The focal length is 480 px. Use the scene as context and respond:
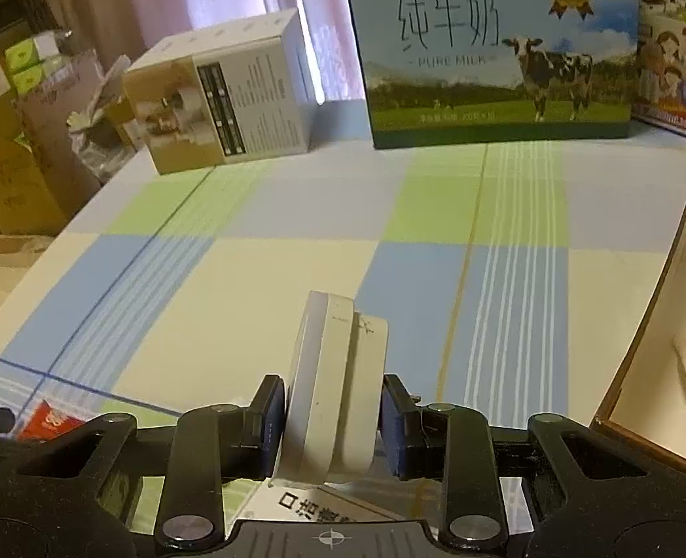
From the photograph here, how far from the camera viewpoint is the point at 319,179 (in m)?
0.466

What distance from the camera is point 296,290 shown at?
35.8 cm

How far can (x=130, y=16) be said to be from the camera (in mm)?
1394

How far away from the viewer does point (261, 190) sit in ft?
1.543

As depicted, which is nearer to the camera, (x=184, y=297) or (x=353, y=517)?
(x=353, y=517)

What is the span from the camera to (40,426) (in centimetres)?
26.9

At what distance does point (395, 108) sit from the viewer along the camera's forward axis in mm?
455

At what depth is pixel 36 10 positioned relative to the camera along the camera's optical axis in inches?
55.36

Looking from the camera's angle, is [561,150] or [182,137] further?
[182,137]

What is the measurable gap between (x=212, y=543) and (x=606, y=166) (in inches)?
18.21

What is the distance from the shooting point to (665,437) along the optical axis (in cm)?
21.4

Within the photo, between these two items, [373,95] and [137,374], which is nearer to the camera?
[137,374]

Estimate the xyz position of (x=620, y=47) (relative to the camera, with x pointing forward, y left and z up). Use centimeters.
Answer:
(37.1, -26.4, 21.6)

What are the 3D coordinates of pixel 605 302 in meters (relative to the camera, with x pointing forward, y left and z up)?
(0.295, -0.175, -0.017)

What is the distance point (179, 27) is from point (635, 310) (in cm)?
157.8

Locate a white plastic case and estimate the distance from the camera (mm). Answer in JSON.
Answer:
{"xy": [335, 382], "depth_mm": 125}

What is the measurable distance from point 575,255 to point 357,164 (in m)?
0.234

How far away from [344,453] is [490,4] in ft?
1.312
